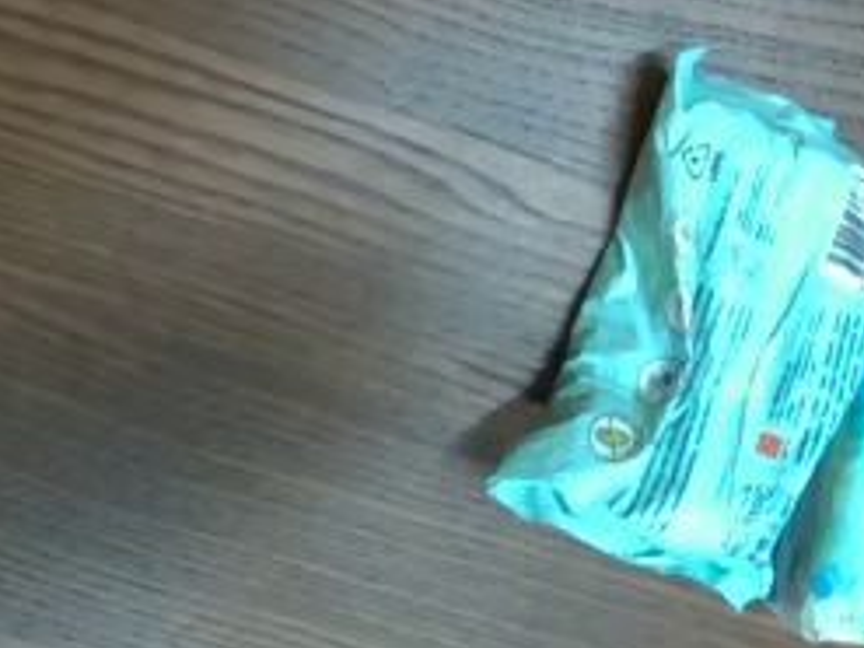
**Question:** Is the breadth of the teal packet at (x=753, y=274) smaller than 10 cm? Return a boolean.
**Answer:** True

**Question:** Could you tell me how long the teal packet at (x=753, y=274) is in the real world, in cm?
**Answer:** 11.8 cm

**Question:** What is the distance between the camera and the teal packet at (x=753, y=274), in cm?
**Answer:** 27.4 cm

